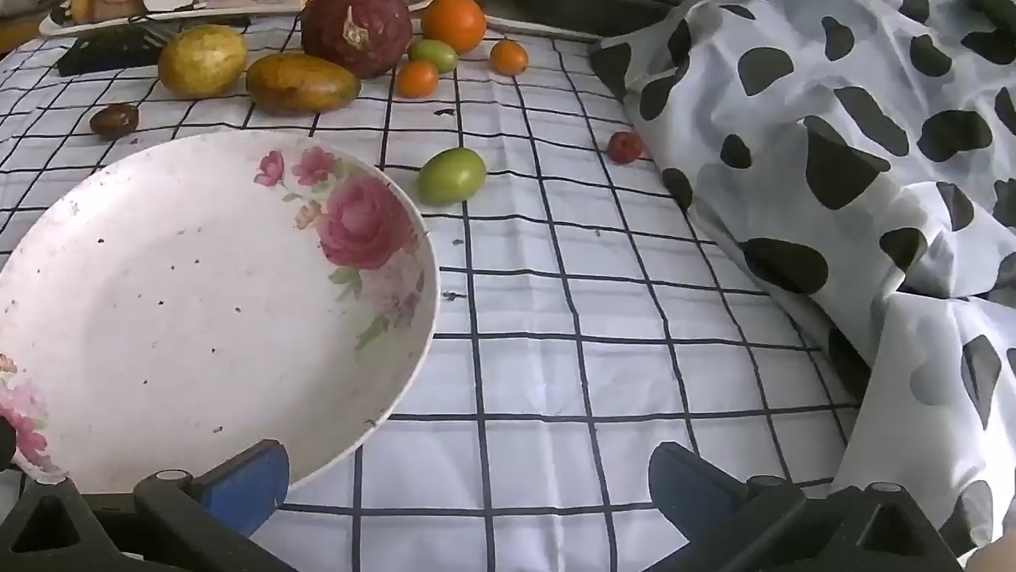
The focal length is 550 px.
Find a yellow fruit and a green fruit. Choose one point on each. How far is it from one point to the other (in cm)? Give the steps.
Yellow fruit: at (202, 61), depth ≈ 30.1 cm
Green fruit: at (450, 177), depth ≈ 27.7 cm
Gap in the image plane ≈ 19.0 cm
Depth gap = 30.1 − 27.7 = 2.4 cm
Straight-line distance = √(gap in the image plane² + depth gap²) = √(19.0² + 2.4²) = 19.2 cm
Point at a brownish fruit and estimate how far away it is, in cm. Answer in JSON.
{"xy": [283, 84], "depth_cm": 30.5}
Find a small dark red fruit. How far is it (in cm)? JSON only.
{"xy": [626, 147], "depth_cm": 33.7}
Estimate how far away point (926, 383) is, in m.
0.180
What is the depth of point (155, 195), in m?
0.245
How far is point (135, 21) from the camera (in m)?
0.385
